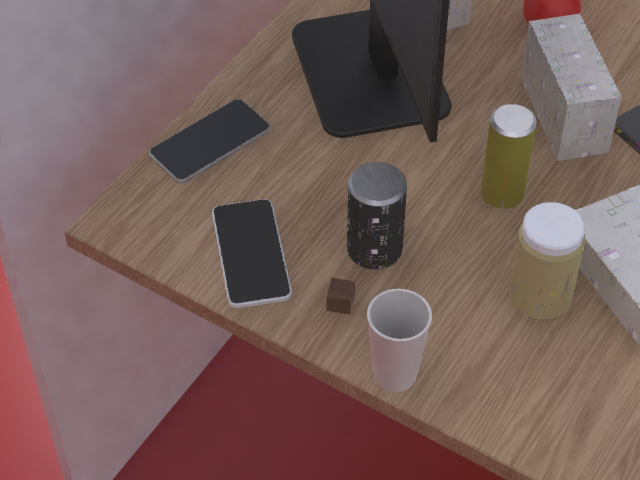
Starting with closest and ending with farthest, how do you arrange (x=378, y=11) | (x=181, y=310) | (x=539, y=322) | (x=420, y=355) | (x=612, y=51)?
(x=420, y=355), (x=539, y=322), (x=378, y=11), (x=612, y=51), (x=181, y=310)

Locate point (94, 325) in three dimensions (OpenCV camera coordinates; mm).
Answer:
(-333, 126, 2063)

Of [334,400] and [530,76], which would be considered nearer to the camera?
[530,76]

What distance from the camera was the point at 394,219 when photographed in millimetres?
1570

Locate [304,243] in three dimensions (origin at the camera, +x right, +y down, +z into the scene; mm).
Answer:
(-18, 4, 1662)

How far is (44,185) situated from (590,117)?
689 mm

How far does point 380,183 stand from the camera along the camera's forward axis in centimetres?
155.9

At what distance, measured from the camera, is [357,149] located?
1.758 meters

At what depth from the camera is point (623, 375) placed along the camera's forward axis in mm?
1542

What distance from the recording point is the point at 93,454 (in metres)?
2.250

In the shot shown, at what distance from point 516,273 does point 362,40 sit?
0.465 m

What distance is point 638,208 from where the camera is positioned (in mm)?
1624

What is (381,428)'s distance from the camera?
2421mm

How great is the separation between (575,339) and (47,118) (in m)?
0.692

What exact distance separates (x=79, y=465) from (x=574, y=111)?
3.333 feet

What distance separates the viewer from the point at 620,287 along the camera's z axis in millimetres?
1558

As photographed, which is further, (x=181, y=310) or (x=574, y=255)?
(x=181, y=310)

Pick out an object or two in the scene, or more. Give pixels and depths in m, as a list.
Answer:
- phone (251,253): 1.642 m
- can (376,215): 1.556 m
